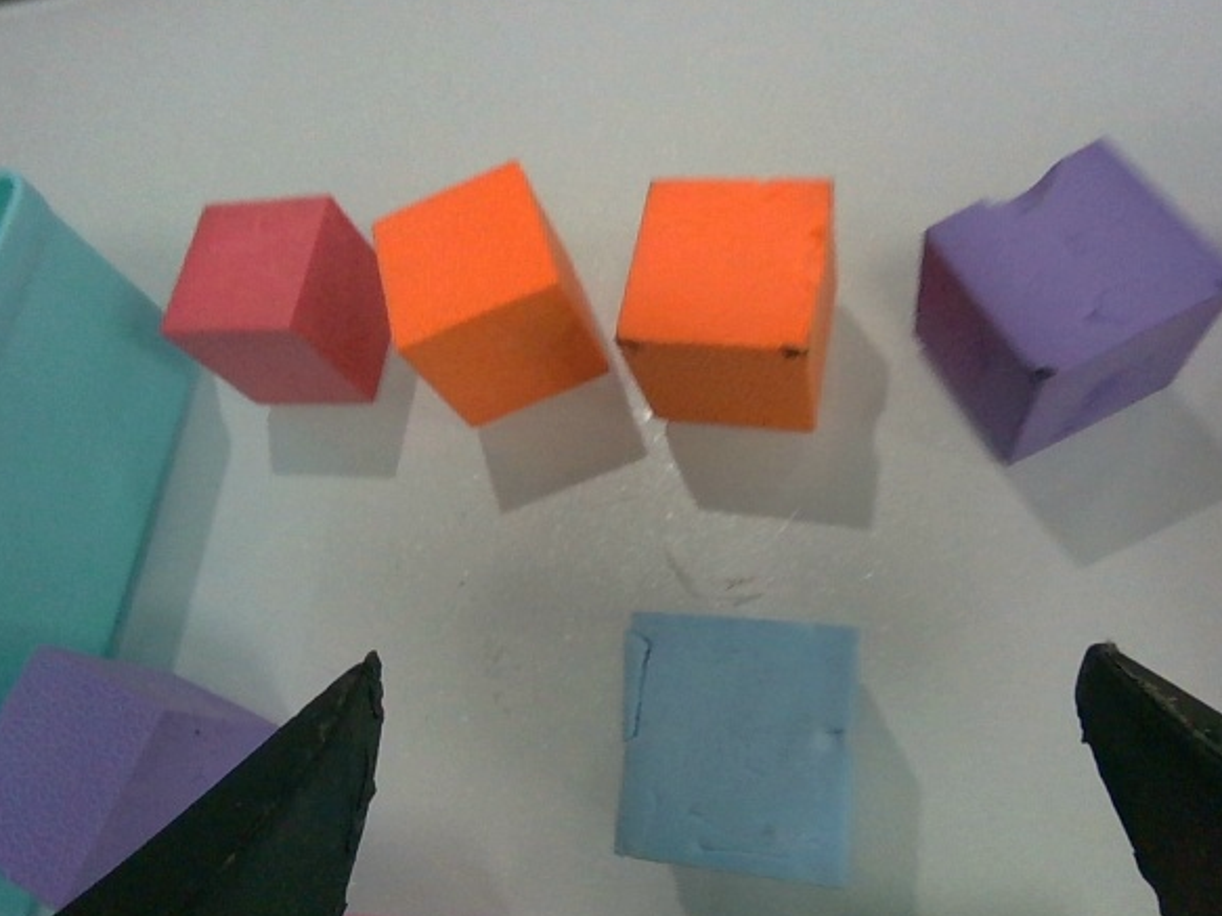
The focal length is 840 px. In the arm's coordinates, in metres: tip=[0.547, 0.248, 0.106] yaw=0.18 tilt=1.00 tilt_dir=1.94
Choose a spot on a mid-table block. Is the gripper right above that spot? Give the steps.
Mid-table block: at (740, 747)
Spot straight below the gripper: (788, 777)
Gap right in the image ≈ -0.011 m
Gap up in the image ≈ 0.007 m
Image right, in the arm's axes = (cos(yaw), sin(yaw)) = (cos(0.18), sin(0.18)) = (0.984, 0.179)
Image up, in the arm's axes = (-sin(yaw), cos(yaw)) = (-0.179, 0.984)
Move = gap right * image right + gap up * image up = -0.011 * (0.984, 0.179) + 0.007 * (-0.179, 0.984) = (-0.012, 0.005) m
Target = tip + move = (0.547, 0.248) + (-0.012, 0.005) = (0.535, 0.253) m
Distance to move = sqrt((-0.012)^2 + 0.005^2) = 0.013 m
Lined up (within 0.02 m)? 0.013 < 0.02, so yes
